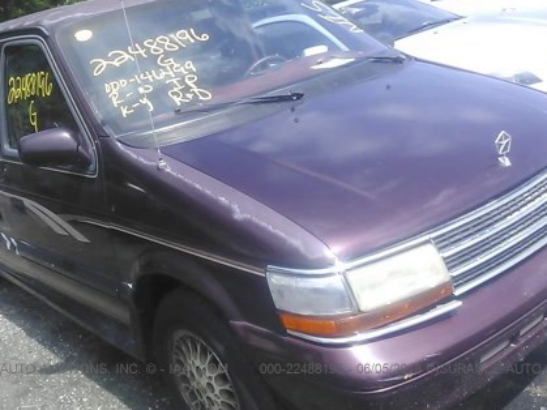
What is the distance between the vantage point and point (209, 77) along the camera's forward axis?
3.66 m

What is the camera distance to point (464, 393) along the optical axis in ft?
9.01

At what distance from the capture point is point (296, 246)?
2.56m

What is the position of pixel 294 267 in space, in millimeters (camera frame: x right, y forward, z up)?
(71, 2562, -214)

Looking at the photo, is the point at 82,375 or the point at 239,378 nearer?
the point at 239,378

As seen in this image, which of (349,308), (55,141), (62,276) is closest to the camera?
(349,308)

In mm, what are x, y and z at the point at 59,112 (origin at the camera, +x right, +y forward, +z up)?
(-1055, 3639, 453)

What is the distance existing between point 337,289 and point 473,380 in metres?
0.67

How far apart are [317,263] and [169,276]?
31.2 inches

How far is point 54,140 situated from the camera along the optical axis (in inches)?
132

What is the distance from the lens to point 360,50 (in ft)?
13.7

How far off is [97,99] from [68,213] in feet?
1.94

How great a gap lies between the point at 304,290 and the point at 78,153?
141 centimetres

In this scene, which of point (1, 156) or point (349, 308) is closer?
point (349, 308)

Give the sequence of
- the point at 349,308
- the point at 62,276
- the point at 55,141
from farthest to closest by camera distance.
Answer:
the point at 62,276 → the point at 55,141 → the point at 349,308

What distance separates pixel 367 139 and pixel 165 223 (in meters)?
0.91

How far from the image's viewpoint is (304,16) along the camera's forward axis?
4318 millimetres

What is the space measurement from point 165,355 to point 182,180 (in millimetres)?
862

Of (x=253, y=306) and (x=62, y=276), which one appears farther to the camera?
(x=62, y=276)

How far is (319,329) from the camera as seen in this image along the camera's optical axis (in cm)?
256

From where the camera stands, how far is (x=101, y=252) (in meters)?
3.51

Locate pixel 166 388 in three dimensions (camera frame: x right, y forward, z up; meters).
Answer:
(-0.54, 3.70, -0.92)

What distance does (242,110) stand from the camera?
346 cm
